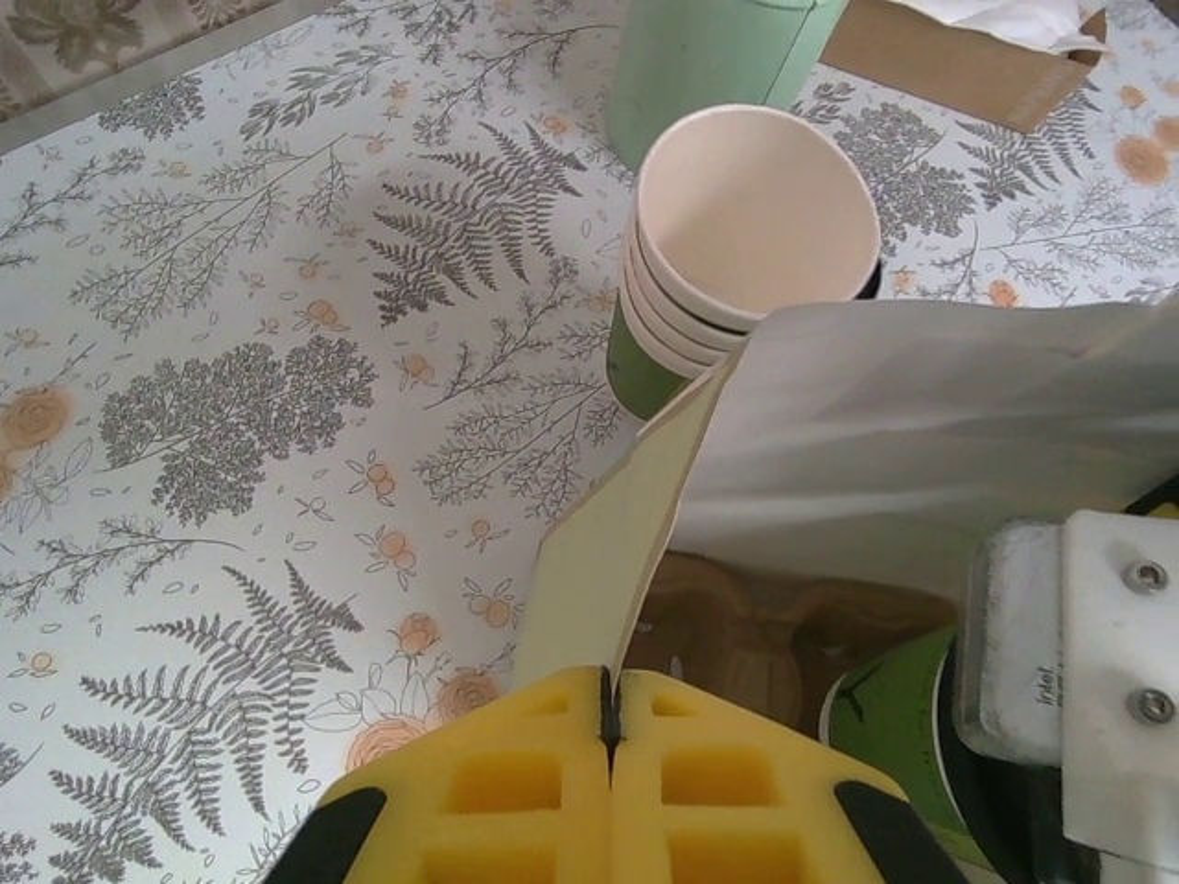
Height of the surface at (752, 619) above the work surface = 4.1 centimeters
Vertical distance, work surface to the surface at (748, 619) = 4.1 centimeters
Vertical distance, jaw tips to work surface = 26.0 centimeters
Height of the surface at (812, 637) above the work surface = 3.9 centimeters
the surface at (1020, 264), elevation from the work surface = 0.0 centimeters
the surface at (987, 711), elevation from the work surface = 24.6 centimeters
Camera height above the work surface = 35.9 centimeters
